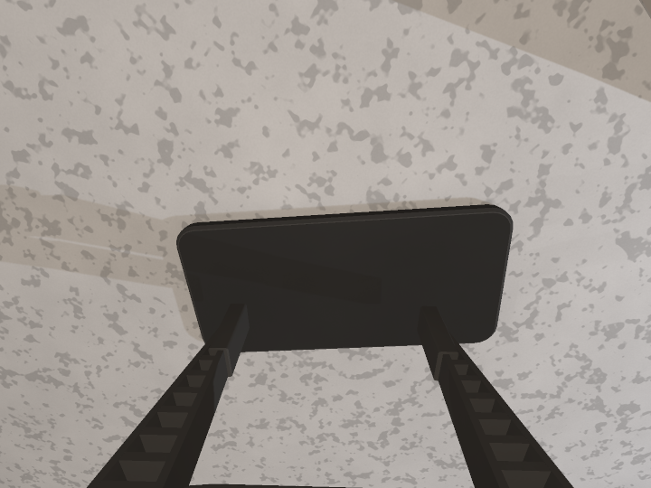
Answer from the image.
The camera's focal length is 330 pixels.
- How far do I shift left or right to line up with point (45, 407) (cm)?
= 18.8 left
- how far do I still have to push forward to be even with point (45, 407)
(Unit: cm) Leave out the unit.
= 2.2
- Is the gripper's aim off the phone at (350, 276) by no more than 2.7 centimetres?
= Yes
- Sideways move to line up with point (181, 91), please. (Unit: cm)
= 6.4 left
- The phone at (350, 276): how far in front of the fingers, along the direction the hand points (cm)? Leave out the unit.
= 1.5
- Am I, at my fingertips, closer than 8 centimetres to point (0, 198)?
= No
